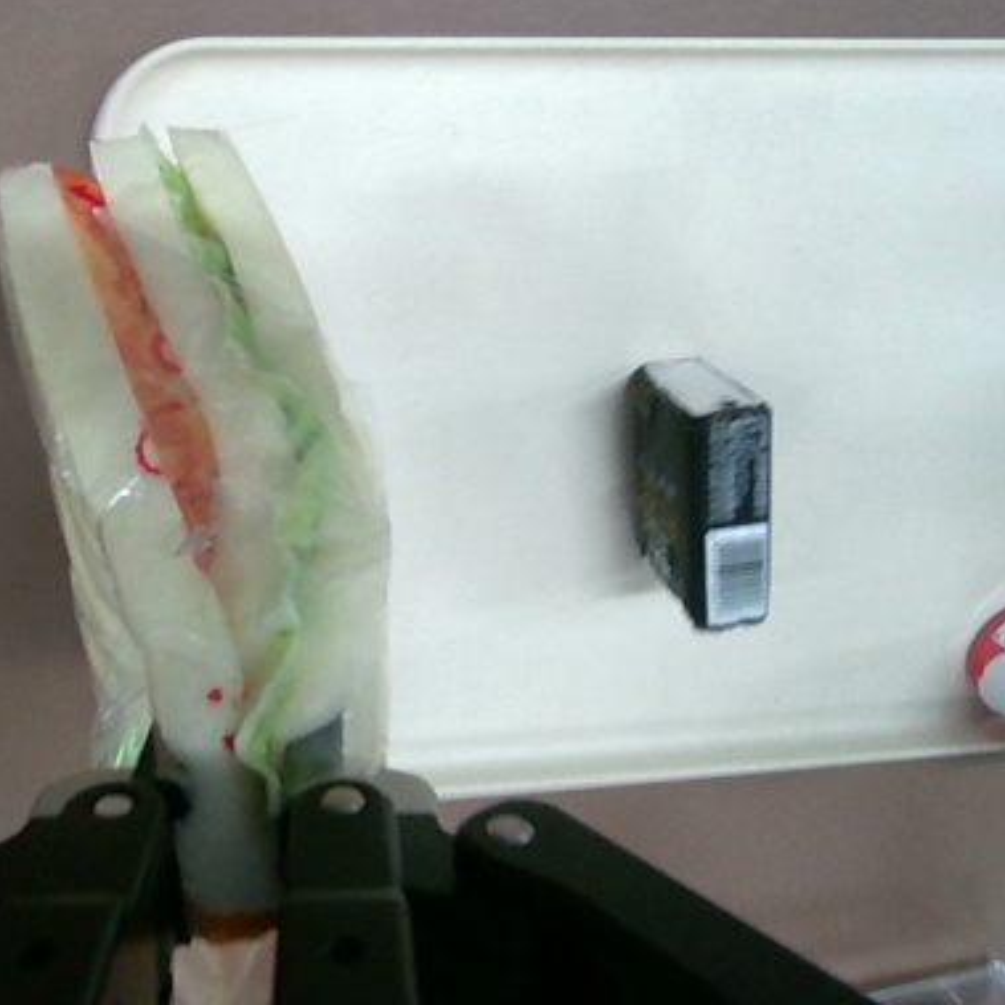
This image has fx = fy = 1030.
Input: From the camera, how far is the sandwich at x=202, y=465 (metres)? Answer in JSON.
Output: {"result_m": 0.171}
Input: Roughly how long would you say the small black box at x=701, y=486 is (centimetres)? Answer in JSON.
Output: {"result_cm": 8.6}
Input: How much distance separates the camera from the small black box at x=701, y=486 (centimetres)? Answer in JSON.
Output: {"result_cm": 31.2}
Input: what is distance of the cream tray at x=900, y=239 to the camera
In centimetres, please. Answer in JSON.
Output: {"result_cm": 34.8}
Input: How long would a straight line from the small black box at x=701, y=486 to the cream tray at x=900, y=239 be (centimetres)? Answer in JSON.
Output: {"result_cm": 11.8}
